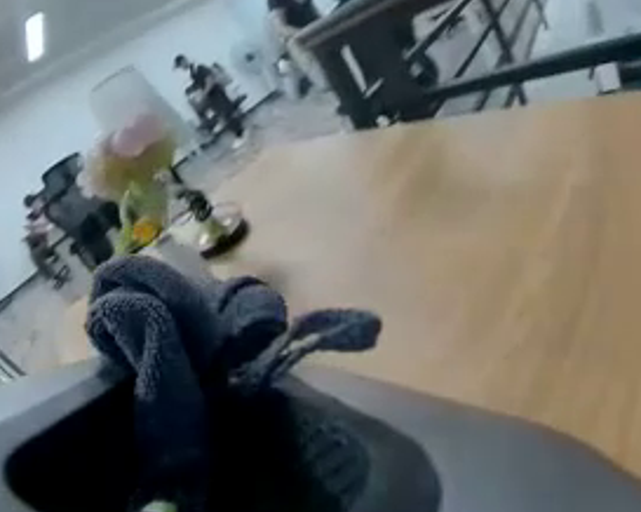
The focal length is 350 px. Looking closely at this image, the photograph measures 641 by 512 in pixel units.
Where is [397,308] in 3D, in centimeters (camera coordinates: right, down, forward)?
(7.6, 5.2, 36.9)

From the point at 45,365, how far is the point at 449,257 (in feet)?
9.844

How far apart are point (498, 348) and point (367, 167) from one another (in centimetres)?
42.1

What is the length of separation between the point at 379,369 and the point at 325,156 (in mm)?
557

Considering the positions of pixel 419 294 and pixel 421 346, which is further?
pixel 419 294

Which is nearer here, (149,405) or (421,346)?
(149,405)

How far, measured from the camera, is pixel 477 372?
0.283 m

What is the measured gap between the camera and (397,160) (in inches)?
23.88

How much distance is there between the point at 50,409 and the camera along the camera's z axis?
0.067 metres

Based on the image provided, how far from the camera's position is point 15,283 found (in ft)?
12.805

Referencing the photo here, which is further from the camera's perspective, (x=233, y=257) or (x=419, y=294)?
(x=233, y=257)

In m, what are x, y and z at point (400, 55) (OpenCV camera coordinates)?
(0.187, -0.401, 0.685)

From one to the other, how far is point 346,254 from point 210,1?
6225mm

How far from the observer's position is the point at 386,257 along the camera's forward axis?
43.9 cm

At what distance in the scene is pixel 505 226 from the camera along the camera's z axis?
382mm

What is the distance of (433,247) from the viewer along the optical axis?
41.4 cm

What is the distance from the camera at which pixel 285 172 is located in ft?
2.661
